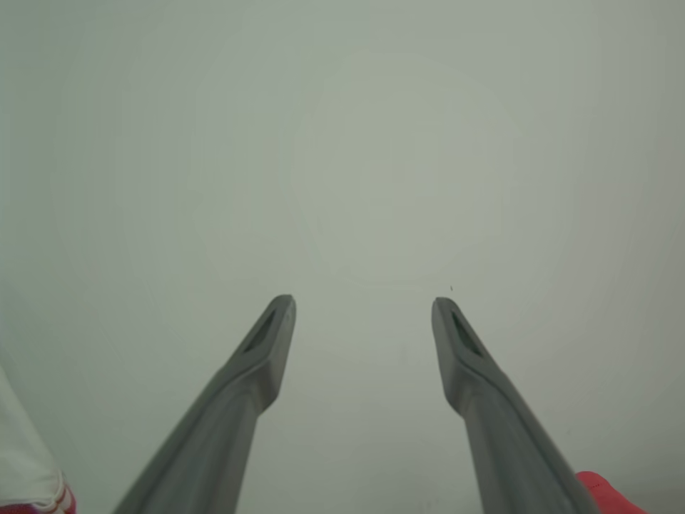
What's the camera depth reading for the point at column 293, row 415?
About 63.8 cm

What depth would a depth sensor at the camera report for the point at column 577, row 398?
About 51.0 cm

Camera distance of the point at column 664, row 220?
About 47.4 cm

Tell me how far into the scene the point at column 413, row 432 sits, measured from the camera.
About 58.1 cm

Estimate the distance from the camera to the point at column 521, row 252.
About 53.0 cm

